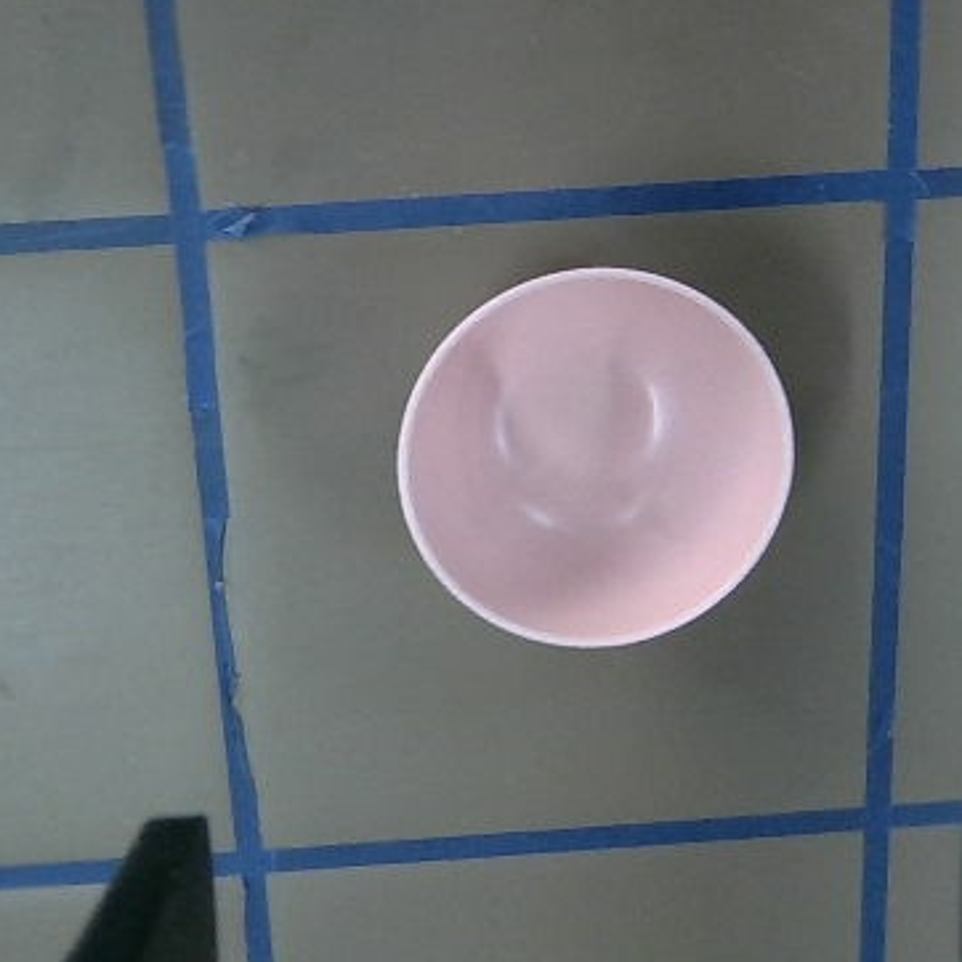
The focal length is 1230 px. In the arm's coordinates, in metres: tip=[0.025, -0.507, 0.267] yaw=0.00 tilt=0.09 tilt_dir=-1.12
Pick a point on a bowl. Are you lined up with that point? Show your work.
Bowl: pixel (593, 458)
Going straight down, the gripper lands at: (502, 428)
Offset right in the image: about 0.031 m
Offset up in the image: about -0.011 m
Image right, in the arm's axes = (cos(yaw), sin(yaw)) = (cos(0.00), sin(0.00)) = (1.000, 0.000)
Image up, in the arm's axes = (-sin(yaw), cos(yaw)) = (0.000, 1.000)
Move = offset right * image right + offset up * image up = 0.031 * (1.000, 0.000) + (-0.011) * (0.000, 1.000) = (0.031, -0.011) m
Target = tip + move = (0.025, -0.507) + (0.031, -0.011) = (0.056, -0.518) m
Distance to move = sqrt(0.031^2 + (-0.011)^2) = 0.033 m
Lined up (within 0.02 m)? 0.033 >= 0.02, so no
